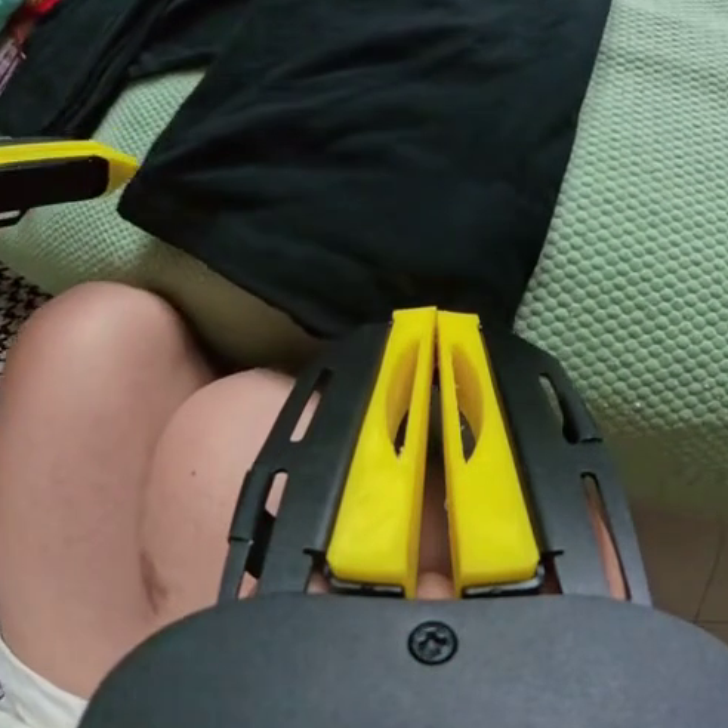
Would pixel column 554, row 521 be farther from the viewpoint than the green textured cover at column 696, row 201?
=> No.
Along the optical axis, what's the offset from pixel column 607, row 318 to pixel column 243, row 357?
=> Approx. 0.099 metres.
How far back from the lens is pixel column 378, row 472?
=> Approx. 0.076 metres.
Distance, the green textured cover at column 696, row 201 to pixel column 607, row 318?
=> Approx. 0.084 metres.
Relative to the camera, is pixel column 469, row 93 nearer than pixel column 261, row 187?
=> Yes.
